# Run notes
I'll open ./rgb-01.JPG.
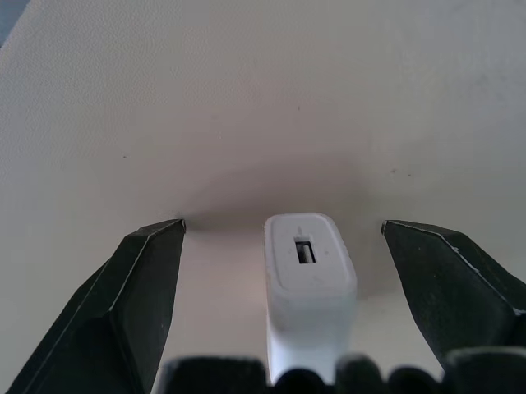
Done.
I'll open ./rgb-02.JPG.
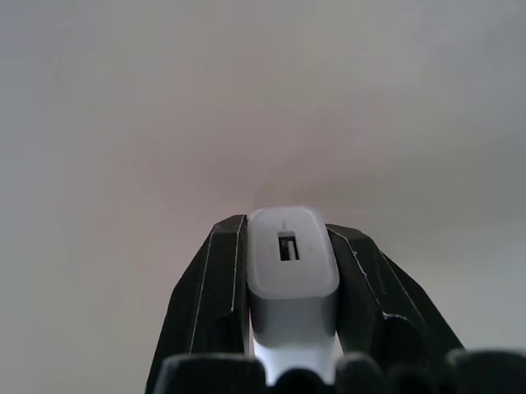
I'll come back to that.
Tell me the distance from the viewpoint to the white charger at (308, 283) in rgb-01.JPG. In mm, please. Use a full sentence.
Seen from the camera, the white charger at (308, 283) in rgb-01.JPG lies at a depth of 77 mm.
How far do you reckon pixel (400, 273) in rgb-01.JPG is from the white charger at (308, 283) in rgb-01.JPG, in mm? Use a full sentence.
The distance of pixel (400, 273) in rgb-01.JPG from the white charger at (308, 283) in rgb-01.JPG is about 34 mm.
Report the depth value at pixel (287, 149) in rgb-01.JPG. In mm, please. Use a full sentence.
The distance from the camera to pixel (287, 149) in rgb-01.JPG is 99 mm.
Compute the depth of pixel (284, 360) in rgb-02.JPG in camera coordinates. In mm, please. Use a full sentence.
The distance between the lens and pixel (284, 360) in rgb-02.JPG is 83 mm.
